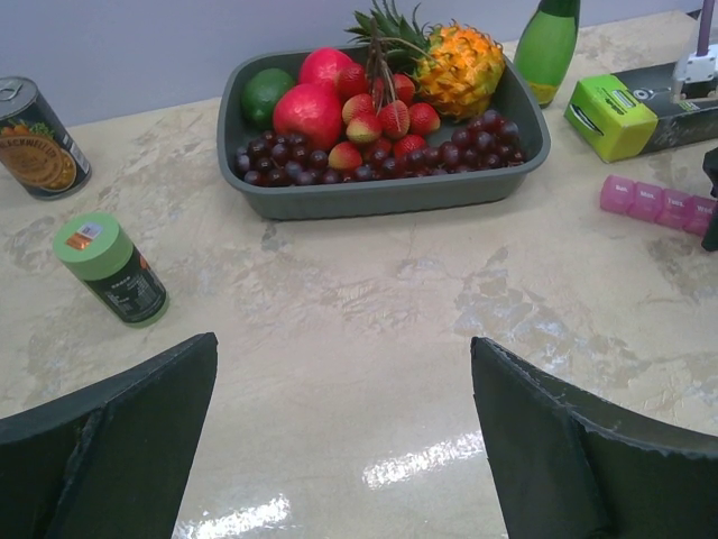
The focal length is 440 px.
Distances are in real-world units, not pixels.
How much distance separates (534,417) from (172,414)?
0.089 metres

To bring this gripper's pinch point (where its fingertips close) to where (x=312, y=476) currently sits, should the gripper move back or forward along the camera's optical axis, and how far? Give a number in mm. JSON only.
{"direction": "forward", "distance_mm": 186}

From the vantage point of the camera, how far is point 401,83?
1.657 ft

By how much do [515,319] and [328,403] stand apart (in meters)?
0.188

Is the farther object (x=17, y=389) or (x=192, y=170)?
(x=192, y=170)

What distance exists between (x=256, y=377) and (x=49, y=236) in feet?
0.968

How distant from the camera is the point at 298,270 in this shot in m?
0.442

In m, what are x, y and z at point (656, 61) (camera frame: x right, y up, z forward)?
(0.438, 0.319, 0.651)

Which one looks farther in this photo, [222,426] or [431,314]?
[431,314]

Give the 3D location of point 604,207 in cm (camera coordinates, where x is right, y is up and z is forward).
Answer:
(26.1, 7.2, 47.7)

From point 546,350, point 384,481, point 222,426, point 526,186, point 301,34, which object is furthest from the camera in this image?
point 301,34

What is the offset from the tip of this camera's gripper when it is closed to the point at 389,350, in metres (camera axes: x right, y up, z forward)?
(0.029, -0.045, 0.244)

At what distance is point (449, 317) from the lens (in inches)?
16.15

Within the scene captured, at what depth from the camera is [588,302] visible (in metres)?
0.417

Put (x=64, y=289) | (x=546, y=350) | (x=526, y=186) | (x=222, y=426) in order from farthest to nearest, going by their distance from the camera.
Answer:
(x=526, y=186)
(x=64, y=289)
(x=546, y=350)
(x=222, y=426)

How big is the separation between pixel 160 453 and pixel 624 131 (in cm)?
55.3

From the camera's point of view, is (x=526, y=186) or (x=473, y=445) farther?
(x=526, y=186)

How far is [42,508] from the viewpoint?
0.224 feet

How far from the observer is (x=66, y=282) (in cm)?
43.5

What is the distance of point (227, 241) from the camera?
46.3 centimetres

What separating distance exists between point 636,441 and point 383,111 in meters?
0.465

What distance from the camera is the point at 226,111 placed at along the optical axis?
0.488m

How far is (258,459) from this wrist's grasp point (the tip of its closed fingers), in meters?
0.241

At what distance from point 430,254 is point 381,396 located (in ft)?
0.518

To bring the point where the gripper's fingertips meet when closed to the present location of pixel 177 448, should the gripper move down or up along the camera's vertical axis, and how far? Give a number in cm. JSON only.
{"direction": "down", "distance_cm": 2.3}

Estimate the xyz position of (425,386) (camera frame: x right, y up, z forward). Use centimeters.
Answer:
(5.1, -9.7, 37.3)

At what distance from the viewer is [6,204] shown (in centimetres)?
49.7
